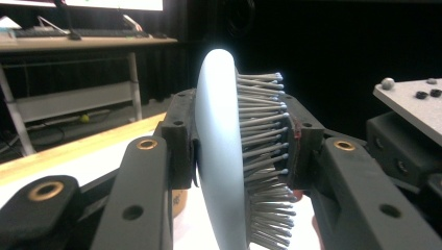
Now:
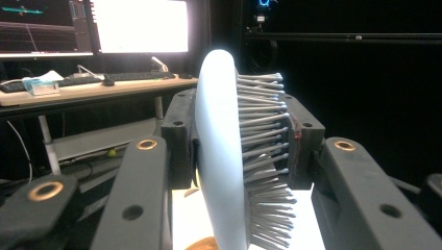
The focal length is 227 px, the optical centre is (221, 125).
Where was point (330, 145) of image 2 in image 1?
on the gripper
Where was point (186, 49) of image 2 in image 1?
[160, 8]
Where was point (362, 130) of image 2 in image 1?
[330, 91]
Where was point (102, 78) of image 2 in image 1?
[67, 33]
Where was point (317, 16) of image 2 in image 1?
out of view
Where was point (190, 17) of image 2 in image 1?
out of view
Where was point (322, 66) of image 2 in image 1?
[297, 26]
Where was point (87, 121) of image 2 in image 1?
[54, 81]
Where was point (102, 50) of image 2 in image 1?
[66, 2]
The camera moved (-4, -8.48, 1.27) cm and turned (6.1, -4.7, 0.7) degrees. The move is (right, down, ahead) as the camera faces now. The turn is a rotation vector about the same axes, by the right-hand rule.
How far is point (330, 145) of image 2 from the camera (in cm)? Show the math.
Match in image 1: it moves with the camera, so can't triangulate
Estimated depth: about 7.9 cm
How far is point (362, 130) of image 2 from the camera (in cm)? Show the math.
Match in image 1: (330, 91)
Lens distortion: small
Without the rotation = (330, 91) rotated by (-6.1, 4.7, -0.7) degrees = (352, 113)
Disparity in y = 113 - 130 = -17 px
Pixels from centre = 113 - 125 = -12 px
Depth = (focal length * move down - pixels from centre * move ahead) / disparity = (227 * (-8.48) - (-12) * 1.27) / (-17) = (-1924.96 - (-15.24)) / (-17) = -1909.72 / (-17) = 112.3 cm
